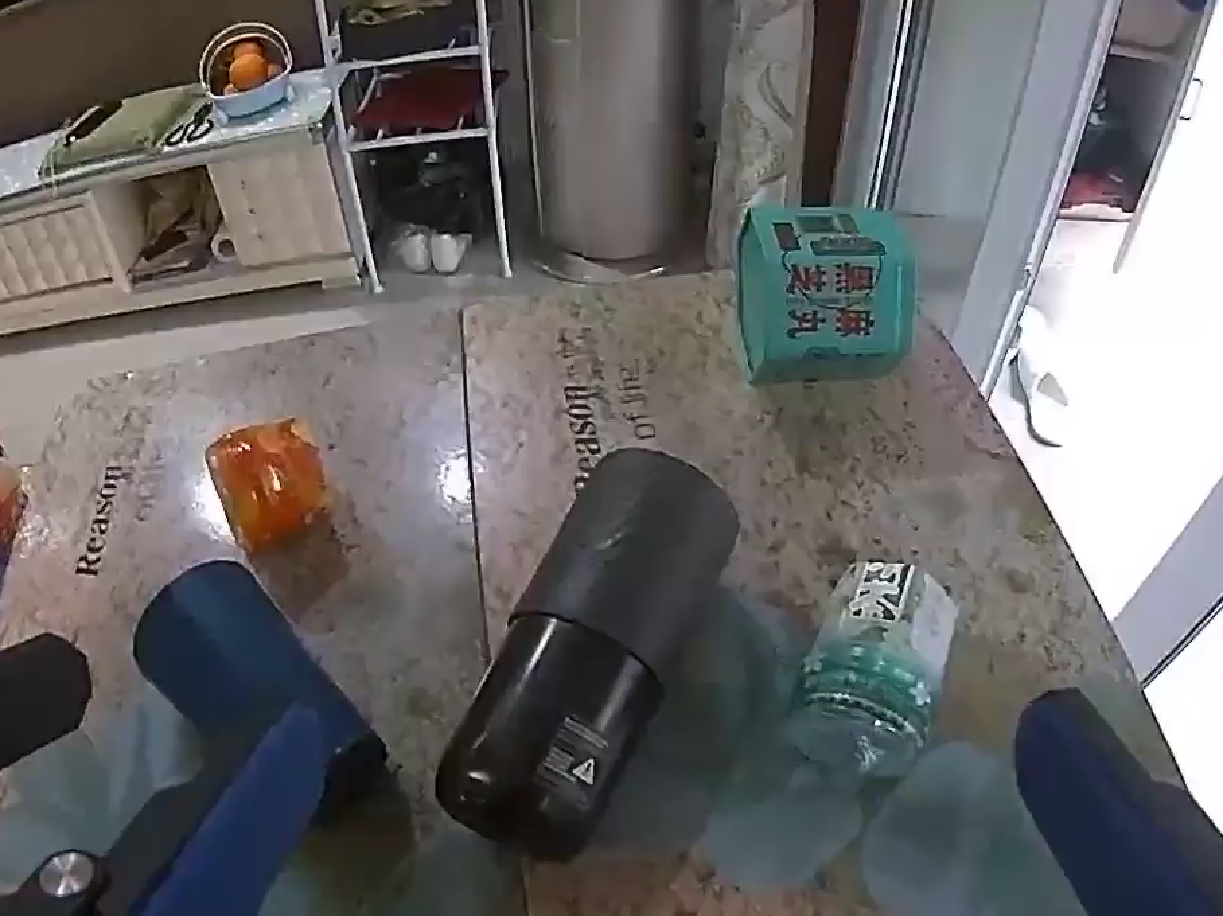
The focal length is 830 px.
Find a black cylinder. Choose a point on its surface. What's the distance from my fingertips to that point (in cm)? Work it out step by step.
Where the fingertips would meet: pixel (682, 685), depth ≈ 12.9 cm
Black cylinder: pixel (557, 716), depth ≈ 30.5 cm
Forward = object depth − fingertip depth = 30.5 − 12.9 = 17.6 cm
Right of the fingertips ≈ -4.6 cm
Down from the fingertips ≈ 6.3 cm
Distance = √(forward² + right² + down²) = √(17.6² + (-4.6)² + 6.3²) = 19.3 cm
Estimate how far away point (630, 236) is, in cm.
179.1
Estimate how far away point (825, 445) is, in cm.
49.3
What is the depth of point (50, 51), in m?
1.47
